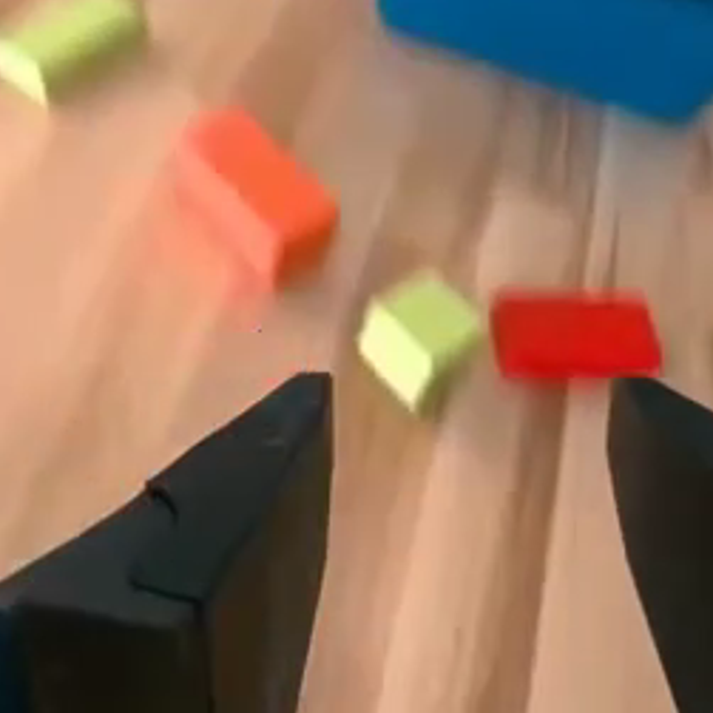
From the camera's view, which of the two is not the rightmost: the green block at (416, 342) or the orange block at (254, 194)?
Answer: The orange block.
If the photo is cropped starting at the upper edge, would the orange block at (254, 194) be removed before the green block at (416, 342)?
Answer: Yes.
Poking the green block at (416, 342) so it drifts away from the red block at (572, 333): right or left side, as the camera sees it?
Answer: Right.
